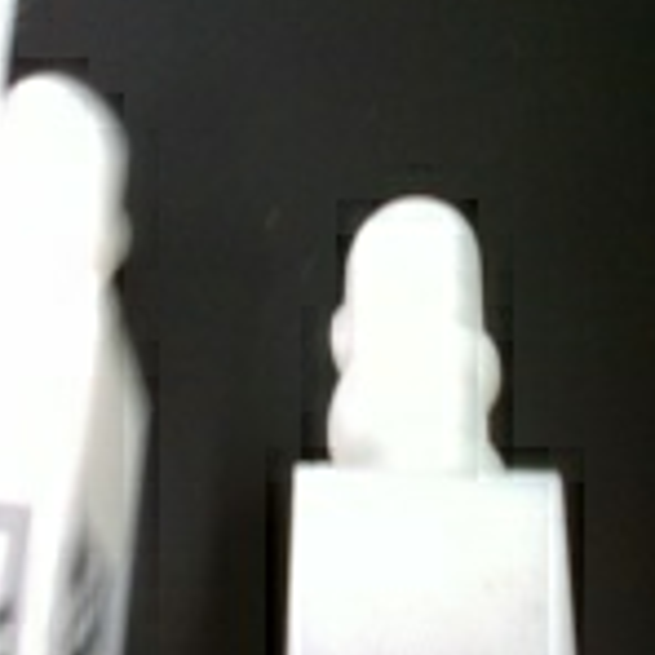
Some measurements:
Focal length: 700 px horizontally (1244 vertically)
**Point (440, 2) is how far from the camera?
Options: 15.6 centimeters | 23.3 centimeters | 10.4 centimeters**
15.6 centimeters

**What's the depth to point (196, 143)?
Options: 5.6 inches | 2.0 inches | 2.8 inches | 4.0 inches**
5.6 inches

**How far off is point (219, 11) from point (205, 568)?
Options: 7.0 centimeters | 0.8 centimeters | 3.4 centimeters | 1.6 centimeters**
7.0 centimeters

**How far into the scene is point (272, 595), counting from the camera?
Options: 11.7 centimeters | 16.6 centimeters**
11.7 centimeters

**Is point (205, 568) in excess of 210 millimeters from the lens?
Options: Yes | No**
No

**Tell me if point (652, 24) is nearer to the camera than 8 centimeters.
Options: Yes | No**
No

